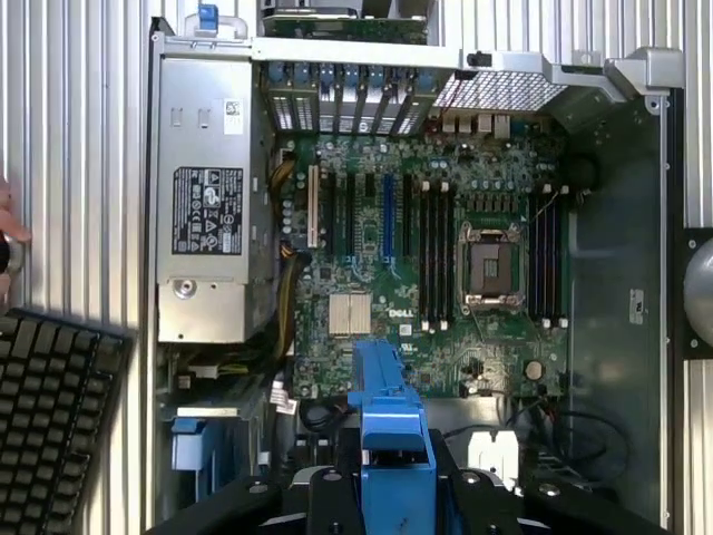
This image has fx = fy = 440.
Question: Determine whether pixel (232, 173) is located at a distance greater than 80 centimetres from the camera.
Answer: No

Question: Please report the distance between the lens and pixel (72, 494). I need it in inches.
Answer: 17.5 inches

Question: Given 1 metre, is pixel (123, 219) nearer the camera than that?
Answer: Yes

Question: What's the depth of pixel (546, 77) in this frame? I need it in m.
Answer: 0.349 metres

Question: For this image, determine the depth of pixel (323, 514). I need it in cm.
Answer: 9.1 centimetres

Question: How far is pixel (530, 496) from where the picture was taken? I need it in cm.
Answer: 10.3 centimetres

